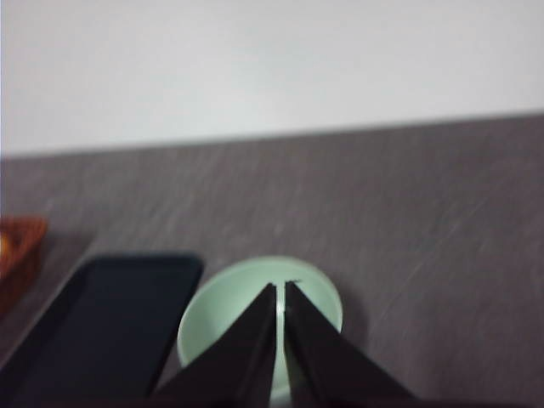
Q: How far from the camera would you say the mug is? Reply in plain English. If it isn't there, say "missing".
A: missing
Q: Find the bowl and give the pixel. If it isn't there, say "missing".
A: [222, 310]
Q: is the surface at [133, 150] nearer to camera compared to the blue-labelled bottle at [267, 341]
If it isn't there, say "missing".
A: missing
